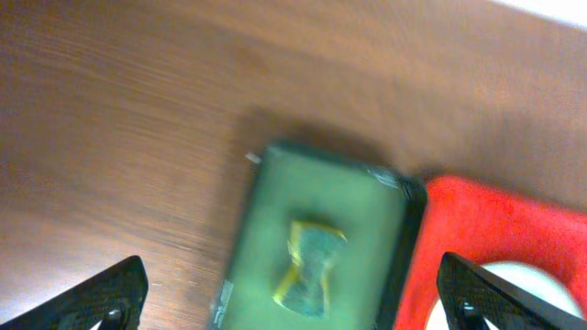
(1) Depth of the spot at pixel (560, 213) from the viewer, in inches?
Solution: 13.9 inches
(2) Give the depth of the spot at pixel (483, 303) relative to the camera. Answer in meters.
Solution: 0.073 meters
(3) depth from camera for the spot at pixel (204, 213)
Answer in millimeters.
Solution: 342 millimeters
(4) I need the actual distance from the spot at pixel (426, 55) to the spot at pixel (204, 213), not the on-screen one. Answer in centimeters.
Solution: 33.1 centimeters
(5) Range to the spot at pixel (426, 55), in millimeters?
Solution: 370 millimeters
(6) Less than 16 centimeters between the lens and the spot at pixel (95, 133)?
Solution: no
